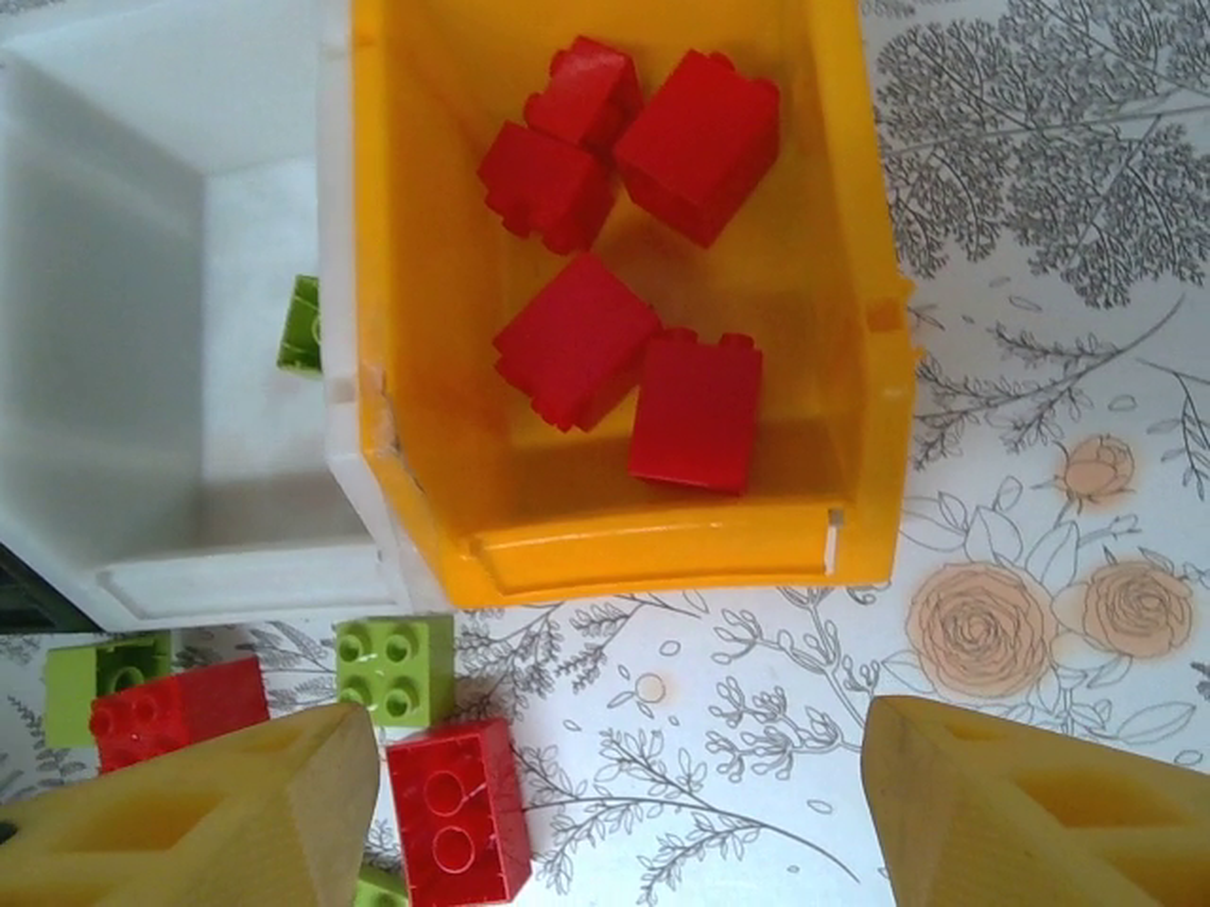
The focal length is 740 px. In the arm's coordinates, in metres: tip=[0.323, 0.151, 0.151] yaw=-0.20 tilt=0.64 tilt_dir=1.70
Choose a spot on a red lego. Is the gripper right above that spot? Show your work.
Red lego: pixel (456, 815)
Where the gripper would land: (719, 638)
Gap right in the image ~ -0.076 m
Gap up in the image ~ -0.049 m
Image right, in the arm's axes = (cos(yaw), sin(yaw)) = (cos(-0.20), sin(-0.20)) = (0.980, -0.199)
Image up, in the arm's axes = (-sin(yaw), cos(yaw)) = (0.199, 0.980)
Move = gap right * image right + gap up * image up = -0.076 * (0.980, -0.199) + (-0.049) * (0.199, 0.980) = (-0.084, -0.033) m
Goal = tip + move = (0.323, 0.151) + (-0.084, -0.033) = (0.239, 0.118) m
Length of the move = sqrt((-0.084)**2 + (-0.033)**2) = 0.090 m
Lined up (within 0.02 m)? 0.090 >= 0.02, so no
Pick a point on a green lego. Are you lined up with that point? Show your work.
Green lego: pixel (394, 666)
Where the gripper would land: (719, 638)
Gap right in the image ~ -0.095 m
Gap up in the image ~ -0.006 m
Image right, in the arm's axes = (cos(yaw), sin(yaw)) = (cos(-0.20), sin(-0.20)) = (0.980, -0.199)
Image up, in the arm's axes = (-sin(yaw), cos(yaw)) = (0.199, 0.980)
Move = gap right * image right + gap up * image up = -0.095 * (0.980, -0.199) + (-0.006) * (0.199, 0.980) = (-0.094, 0.013) m
Goal = tip + move = (0.323, 0.151) + (-0.094, 0.013) = (0.229, 0.164) m
Length of the move = sqrt((-0.094)**2 + 0.013**2) = 0.095 m
Lined up (within 0.02 m)? 0.095 >= 0.02, so no
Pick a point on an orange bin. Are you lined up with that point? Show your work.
Orange bin: pixel (861, 284)
Where the gripper would land: (719, 638)
Gap right in the image ~ 0.040 m
Gap up in the image ~ 0.078 m
Image right, in the arm's axes = (cos(yaw), sin(yaw)) = (cos(-0.20), sin(-0.20)) = (0.980, -0.199)
Image up, in the arm's axes = (-sin(yaw), cos(yaw)) = (0.199, 0.980)
Move = gap right * image right + gap up * image up = 0.040 * (0.980, -0.199) + 0.078 * (0.199, 0.980) = (0.055, 0.068) m
Goal = tip + move = (0.323, 0.151) + (0.055, 0.068) = (0.378, 0.219) m
Length of the move = sqrt(0.055**2 + 0.068**2) = 0.087 m
Lined up (within 0.02 m)? 0.087 >= 0.02, so no
